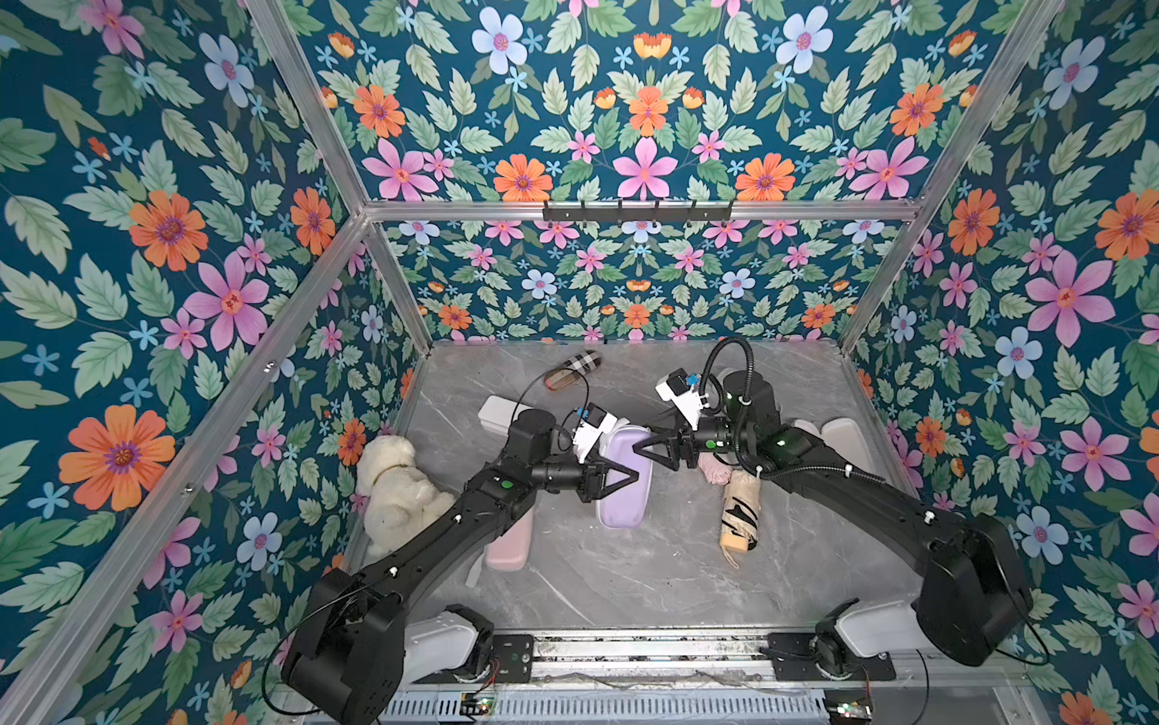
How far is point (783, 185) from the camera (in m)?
0.927
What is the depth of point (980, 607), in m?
0.422
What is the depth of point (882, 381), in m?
1.123
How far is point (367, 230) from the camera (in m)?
0.956
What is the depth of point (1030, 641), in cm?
73.4
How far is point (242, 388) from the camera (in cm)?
63.6
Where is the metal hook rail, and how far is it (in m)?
(582, 214), 0.936 m
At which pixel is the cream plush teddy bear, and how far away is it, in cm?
(402, 504), 82.7 cm
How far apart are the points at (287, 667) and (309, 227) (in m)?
0.734
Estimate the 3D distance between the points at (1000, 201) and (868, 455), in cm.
52.6
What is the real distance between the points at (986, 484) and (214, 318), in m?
1.311
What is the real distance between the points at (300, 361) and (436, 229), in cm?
40.0
